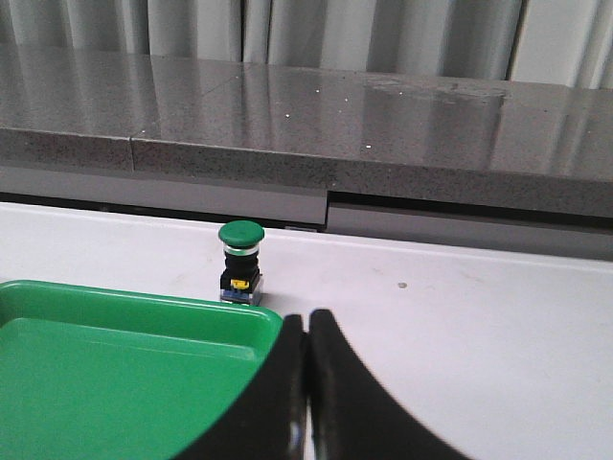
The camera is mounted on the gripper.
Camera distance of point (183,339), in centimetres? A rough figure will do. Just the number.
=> 38
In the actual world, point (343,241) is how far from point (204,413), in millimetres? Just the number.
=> 268
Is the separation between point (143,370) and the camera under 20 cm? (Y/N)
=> N
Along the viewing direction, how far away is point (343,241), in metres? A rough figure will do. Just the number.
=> 0.54
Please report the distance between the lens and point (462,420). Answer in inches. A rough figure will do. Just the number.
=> 13
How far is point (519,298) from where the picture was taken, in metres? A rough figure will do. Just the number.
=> 0.46
